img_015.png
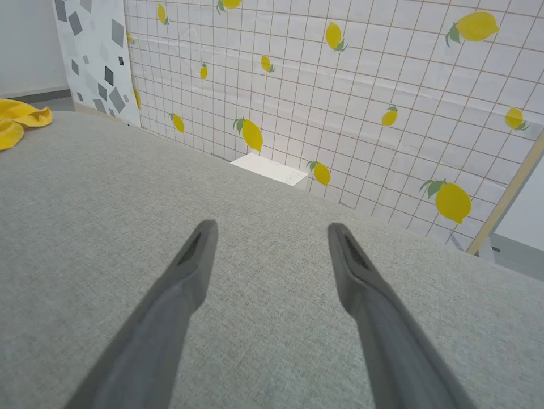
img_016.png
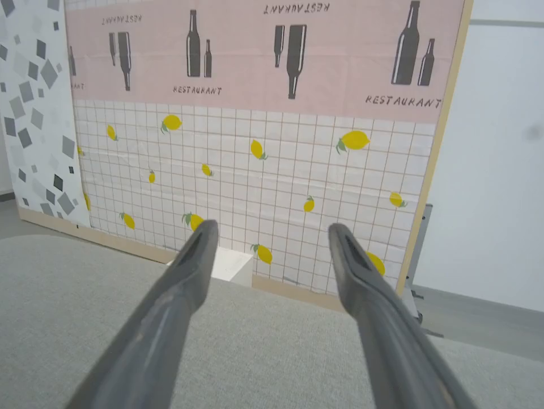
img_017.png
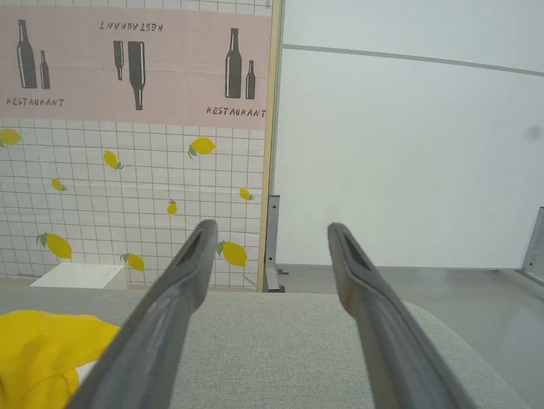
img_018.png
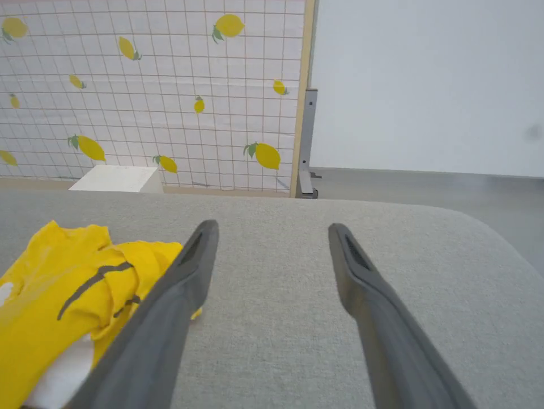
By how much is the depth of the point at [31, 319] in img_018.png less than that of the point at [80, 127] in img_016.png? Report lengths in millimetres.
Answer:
882
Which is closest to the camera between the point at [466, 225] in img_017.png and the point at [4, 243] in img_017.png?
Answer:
point at [4, 243] in img_017.png
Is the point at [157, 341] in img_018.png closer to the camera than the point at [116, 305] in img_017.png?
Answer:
Yes.
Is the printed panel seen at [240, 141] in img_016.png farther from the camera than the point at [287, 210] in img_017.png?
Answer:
No.
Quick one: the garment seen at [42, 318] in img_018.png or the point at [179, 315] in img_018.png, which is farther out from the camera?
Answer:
garment seen at [42, 318] in img_018.png
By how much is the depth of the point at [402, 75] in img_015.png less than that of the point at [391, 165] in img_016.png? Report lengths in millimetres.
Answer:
117
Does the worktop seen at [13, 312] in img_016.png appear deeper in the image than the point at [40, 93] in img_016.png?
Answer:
No.
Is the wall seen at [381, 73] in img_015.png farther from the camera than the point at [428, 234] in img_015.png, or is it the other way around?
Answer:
point at [428, 234] in img_015.png
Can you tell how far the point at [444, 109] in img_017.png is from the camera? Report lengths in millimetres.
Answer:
1041
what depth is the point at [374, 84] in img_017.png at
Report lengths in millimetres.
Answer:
1000
